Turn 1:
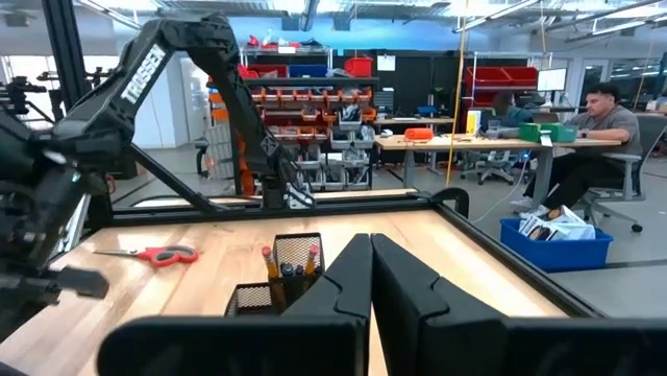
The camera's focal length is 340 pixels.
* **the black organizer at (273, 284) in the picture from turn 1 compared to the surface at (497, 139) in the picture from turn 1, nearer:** the black organizer at (273, 284) in the picture from turn 1
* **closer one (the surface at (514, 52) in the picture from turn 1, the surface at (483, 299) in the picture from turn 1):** the surface at (483, 299) in the picture from turn 1
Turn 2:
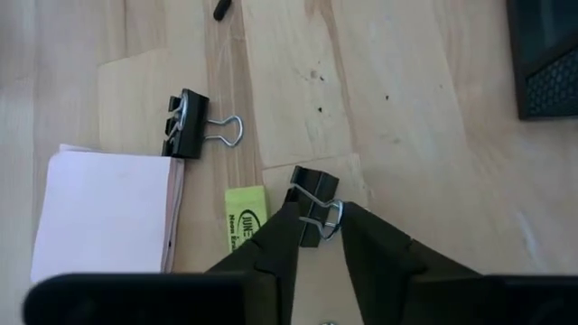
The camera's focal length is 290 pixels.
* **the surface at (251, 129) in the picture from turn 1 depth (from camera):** 0.64 metres
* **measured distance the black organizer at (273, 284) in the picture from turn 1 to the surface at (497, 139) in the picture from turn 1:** 2.56 metres
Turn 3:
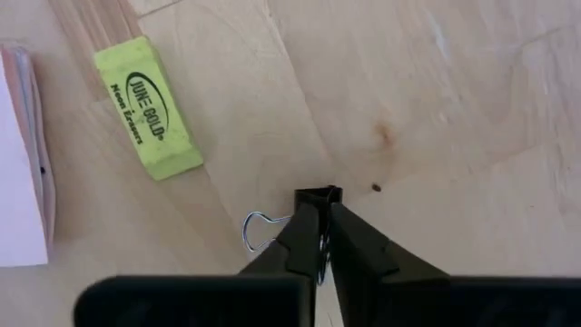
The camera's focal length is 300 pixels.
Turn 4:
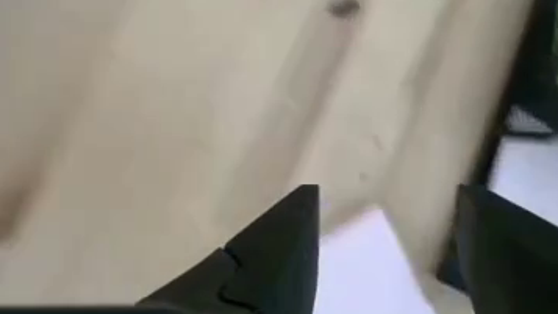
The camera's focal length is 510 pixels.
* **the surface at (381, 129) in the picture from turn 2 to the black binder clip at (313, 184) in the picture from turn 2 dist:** 0.04 metres
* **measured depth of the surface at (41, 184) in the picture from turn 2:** 0.18 metres
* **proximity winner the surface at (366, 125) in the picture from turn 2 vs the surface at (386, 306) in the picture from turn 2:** the surface at (386, 306) in the picture from turn 2
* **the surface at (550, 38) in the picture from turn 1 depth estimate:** 4.72 metres
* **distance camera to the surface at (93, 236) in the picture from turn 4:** 0.21 metres
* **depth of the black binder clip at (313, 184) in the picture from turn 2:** 0.13 metres
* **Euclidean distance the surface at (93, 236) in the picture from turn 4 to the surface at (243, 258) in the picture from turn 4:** 0.15 metres
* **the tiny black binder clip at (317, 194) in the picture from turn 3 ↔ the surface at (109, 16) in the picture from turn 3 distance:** 0.10 metres
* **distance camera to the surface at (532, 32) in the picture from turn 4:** 0.26 metres
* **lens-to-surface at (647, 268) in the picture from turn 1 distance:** 2.03 metres
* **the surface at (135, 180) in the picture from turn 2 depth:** 0.16 metres
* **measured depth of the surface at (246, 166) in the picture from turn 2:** 0.15 metres
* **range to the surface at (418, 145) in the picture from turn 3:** 0.12 metres
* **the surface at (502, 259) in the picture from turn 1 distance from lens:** 0.53 metres
